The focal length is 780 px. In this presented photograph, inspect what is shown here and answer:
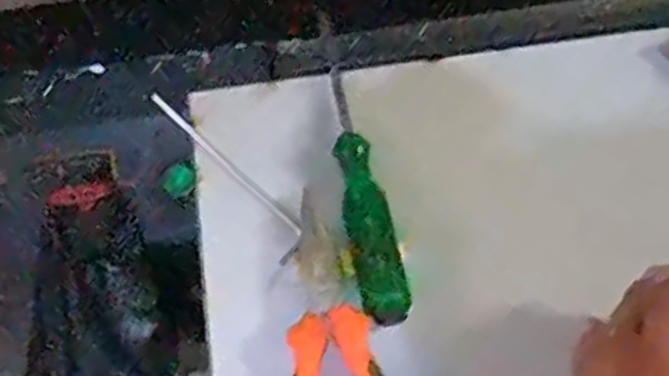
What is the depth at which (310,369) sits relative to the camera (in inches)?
14.42

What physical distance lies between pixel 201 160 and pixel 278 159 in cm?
4.4

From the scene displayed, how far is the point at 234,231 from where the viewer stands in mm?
411

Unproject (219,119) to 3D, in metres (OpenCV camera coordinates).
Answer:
(-0.066, -0.039, 0.437)

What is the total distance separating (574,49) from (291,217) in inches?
7.29

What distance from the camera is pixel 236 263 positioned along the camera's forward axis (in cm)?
40.4

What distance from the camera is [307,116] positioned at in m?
0.436

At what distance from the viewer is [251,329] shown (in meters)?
0.395

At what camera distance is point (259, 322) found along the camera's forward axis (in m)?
0.396

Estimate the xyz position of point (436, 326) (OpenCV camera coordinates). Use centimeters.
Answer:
(5.0, 7.0, 40.4)

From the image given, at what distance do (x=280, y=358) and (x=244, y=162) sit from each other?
0.356 feet

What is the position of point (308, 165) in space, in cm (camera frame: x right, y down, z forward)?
(-1.5, -1.2, 42.3)

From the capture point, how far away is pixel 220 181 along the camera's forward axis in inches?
16.68

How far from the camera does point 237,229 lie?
0.412 m

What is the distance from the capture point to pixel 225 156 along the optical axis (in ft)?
1.410
